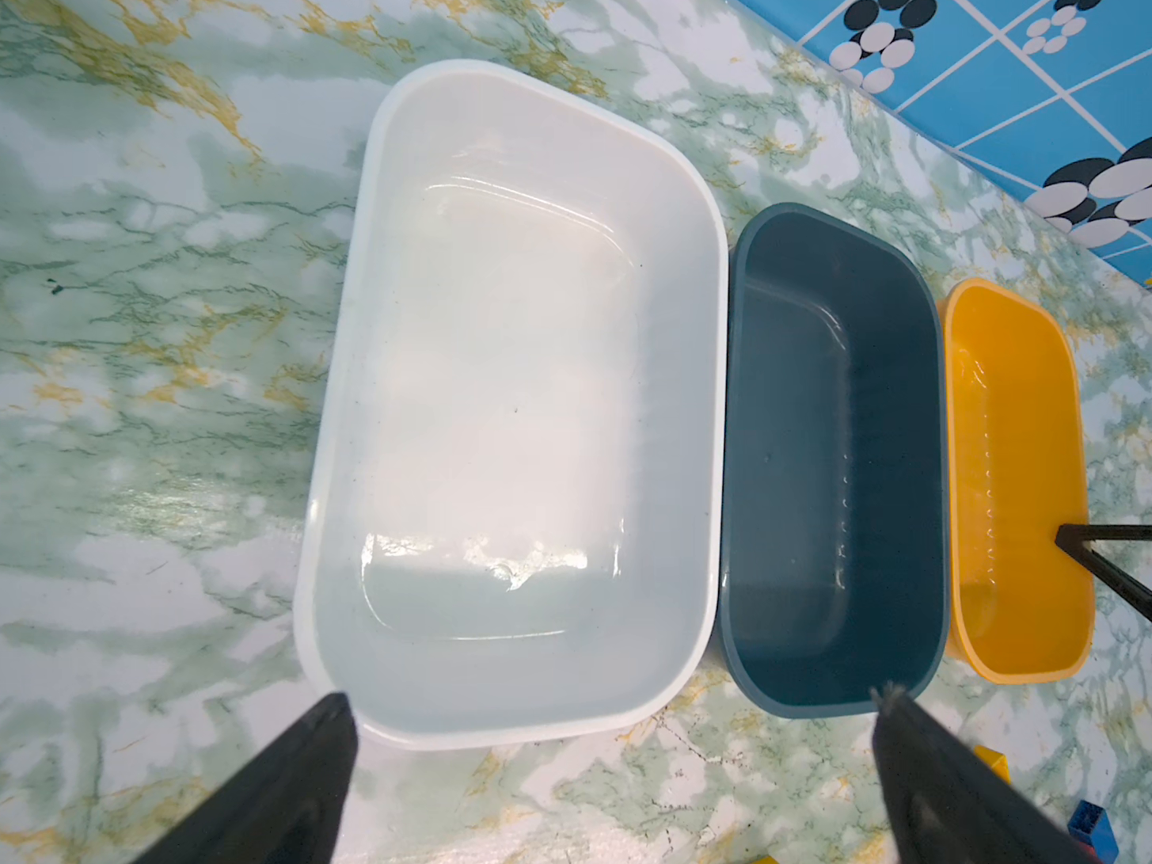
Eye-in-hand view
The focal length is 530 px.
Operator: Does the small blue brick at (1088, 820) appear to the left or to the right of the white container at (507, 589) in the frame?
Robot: Right.
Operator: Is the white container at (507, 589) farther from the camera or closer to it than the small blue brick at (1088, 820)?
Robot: Closer.
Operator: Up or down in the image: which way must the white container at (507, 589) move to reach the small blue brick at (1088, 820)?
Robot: Down.
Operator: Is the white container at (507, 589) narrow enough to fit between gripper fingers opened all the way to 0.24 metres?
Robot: Yes.
